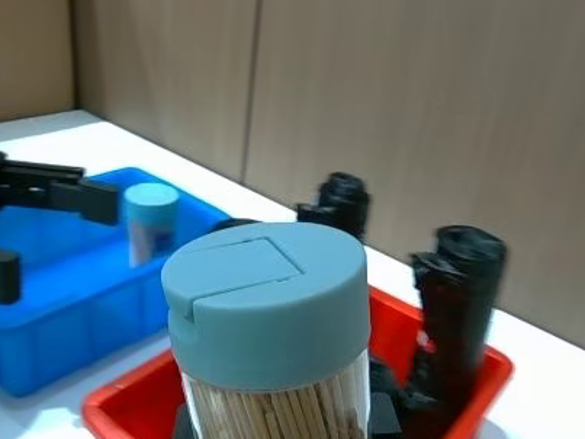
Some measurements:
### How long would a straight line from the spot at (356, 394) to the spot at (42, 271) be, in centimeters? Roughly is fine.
48 cm

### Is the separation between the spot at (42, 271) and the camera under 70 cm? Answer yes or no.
yes

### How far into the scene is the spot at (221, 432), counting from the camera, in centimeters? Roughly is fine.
12 cm

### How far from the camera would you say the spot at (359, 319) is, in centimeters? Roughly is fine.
12 cm

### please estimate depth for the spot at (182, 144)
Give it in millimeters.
837 mm

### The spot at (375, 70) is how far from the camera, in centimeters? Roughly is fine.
61 cm

